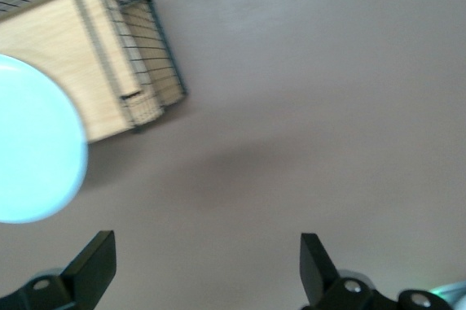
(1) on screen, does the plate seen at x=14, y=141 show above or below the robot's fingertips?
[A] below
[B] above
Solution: B
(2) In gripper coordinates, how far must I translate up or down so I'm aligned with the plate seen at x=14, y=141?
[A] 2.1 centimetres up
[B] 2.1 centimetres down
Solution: A
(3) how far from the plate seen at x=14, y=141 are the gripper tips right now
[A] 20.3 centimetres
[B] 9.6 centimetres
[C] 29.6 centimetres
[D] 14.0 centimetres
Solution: C
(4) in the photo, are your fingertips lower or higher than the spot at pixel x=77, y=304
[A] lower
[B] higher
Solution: B
